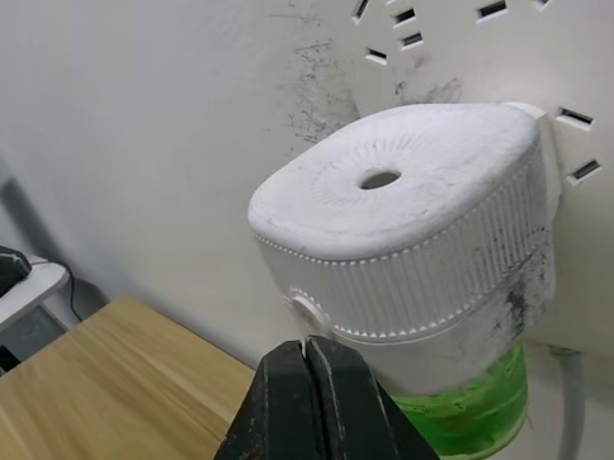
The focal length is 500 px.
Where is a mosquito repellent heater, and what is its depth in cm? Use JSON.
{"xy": [405, 235], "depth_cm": 8.1}
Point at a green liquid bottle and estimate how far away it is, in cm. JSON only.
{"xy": [470, 421], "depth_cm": 11.5}
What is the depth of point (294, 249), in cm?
9.5
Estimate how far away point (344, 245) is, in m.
0.09
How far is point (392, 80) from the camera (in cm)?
13.7
